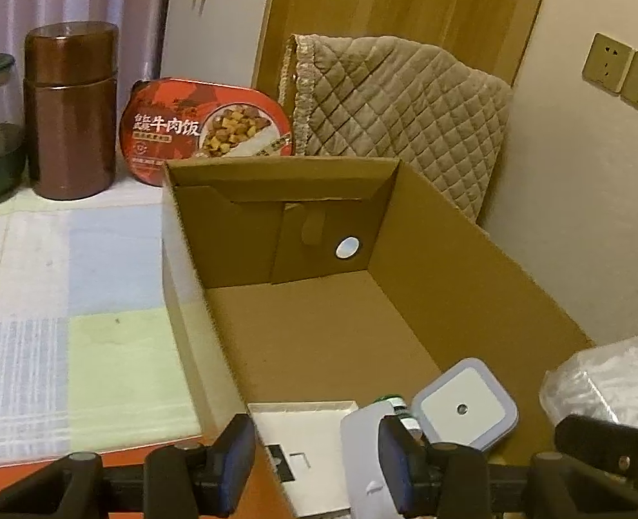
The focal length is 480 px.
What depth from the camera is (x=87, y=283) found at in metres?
0.404

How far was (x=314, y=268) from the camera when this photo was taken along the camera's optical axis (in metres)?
0.466

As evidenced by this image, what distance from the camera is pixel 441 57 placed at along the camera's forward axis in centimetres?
69.0

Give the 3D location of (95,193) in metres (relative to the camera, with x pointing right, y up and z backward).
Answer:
(-0.262, 0.082, -0.523)

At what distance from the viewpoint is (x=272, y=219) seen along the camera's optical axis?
409 millimetres

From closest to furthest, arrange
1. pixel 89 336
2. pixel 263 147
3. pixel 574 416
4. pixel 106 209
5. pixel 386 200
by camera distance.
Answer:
pixel 574 416
pixel 89 336
pixel 386 200
pixel 106 209
pixel 263 147

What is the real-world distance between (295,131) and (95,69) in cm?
28.4

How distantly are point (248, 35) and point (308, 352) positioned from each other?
49.4 centimetres

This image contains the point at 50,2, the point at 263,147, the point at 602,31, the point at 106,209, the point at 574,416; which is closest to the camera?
the point at 574,416

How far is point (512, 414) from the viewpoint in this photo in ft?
0.988

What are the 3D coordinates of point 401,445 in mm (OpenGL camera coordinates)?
(21, -46, -113)

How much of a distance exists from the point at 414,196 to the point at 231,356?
0.207 metres

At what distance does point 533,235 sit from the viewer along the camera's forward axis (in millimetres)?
848

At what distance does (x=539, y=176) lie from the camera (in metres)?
0.822

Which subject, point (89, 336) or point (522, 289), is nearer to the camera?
point (522, 289)

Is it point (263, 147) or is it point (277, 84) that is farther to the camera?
point (277, 84)

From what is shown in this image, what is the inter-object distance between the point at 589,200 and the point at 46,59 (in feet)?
2.669

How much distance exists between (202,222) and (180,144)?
204 millimetres

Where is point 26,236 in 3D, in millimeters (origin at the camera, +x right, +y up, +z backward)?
(-304, 30, -436)

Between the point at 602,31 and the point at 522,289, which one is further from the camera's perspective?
the point at 602,31

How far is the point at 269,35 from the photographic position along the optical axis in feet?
1.986

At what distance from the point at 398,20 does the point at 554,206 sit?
424mm

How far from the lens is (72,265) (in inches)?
16.47
